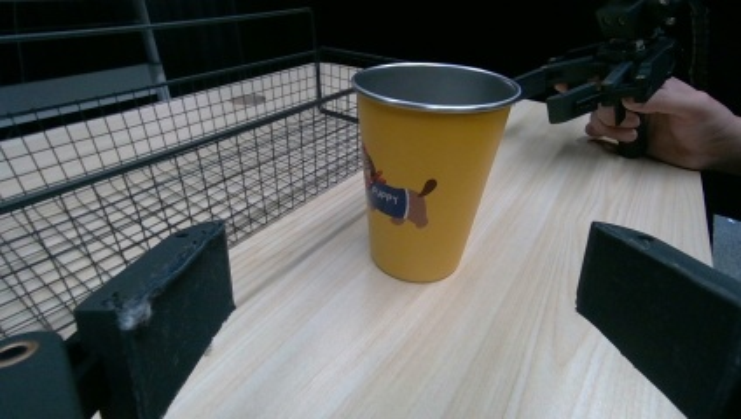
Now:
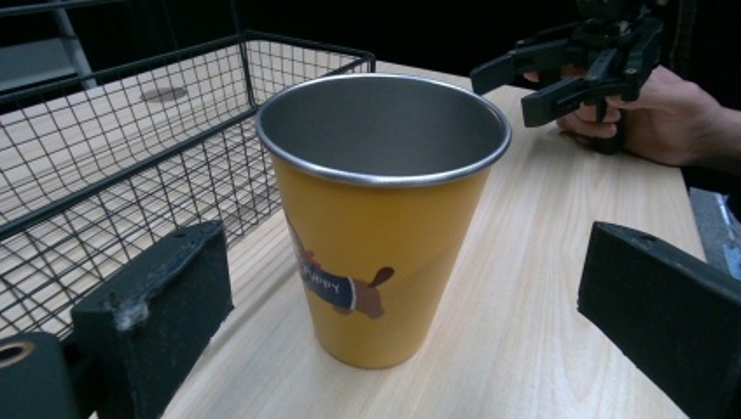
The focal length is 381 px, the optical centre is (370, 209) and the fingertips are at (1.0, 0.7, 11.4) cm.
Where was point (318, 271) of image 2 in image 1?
[384, 187]
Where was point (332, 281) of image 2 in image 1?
[393, 194]
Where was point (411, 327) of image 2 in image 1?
[446, 244]
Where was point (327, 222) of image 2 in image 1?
[394, 142]
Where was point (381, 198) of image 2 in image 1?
[431, 120]
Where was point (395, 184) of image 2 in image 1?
[441, 110]
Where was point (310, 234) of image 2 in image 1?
[381, 155]
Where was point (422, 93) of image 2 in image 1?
[462, 78]
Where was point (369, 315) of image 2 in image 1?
[416, 224]
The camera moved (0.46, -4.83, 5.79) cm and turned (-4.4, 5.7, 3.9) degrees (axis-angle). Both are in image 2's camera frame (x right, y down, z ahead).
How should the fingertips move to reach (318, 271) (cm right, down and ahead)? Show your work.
Same point in image 1: (384, 187)
Lens distortion: small
With the camera's turn undone = (384, 187) rotated by (4.4, -5.7, -3.9) degrees = (343, 158)
Shift in y = 158 - 271 = -113 px
Pixels from centre = 158 - 209 = -51 px
Depth = (focal length * move down - pixels from centre * move ahead) / shift = (381 * (-4.83) - (-51) * 5.79) / (-113) = (-1840.23 - (-295.29)) / (-113) = -1544.94 / (-113) = 13.7 cm
Right of the camera = (x - centre x) * depth / focal length = (318 - 370) * 13.7 / 381 = -1.9 cm
Down from the camera = (y - centre y) * depth / focal length = (271 - 209) * 13.7 / 381 = 2.2 cm
Offset = (right, down, depth) - fingertips = (-1.9, 2.2, 13.7) - (1.0, 0.7, 11.4) = (-2.9, 1.5, 2.3) cm
Between the fingers? no
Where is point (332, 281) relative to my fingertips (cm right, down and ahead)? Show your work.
Same point in image 1: (393, 194)
Lens distortion: small
With the camera's turn undone = (393, 194) rotated by (4.4, -5.7, -3.9) degrees = (353, 164)
Shift in y = 164 - 281 = -117 px
Pixels from centre = 164 - 209 = -45 px
Depth = (focal length * move down - pixels from centre * move ahead) / shift = (381 * (-4.83) - (-45) * 5.79) / (-117) = (-1840.23 - (-260.55)) / (-117) = -1579.68 / (-117) = 13.5 cm
Right of the camera = (x - centre x) * depth / focal length = (332 - 370) * 13.5 / 381 = -1.3 cm
Down from the camera = (y - centre y) * depth / focal length = (281 - 209) * 13.5 / 381 = 2.6 cm
Offset = (right, down, depth) - fingertips = (-1.3, 2.6, 13.5) - (1.0, 0.7, 11.4) = (-2.3, 1.9, 2.1) cm
Between the fingers? no
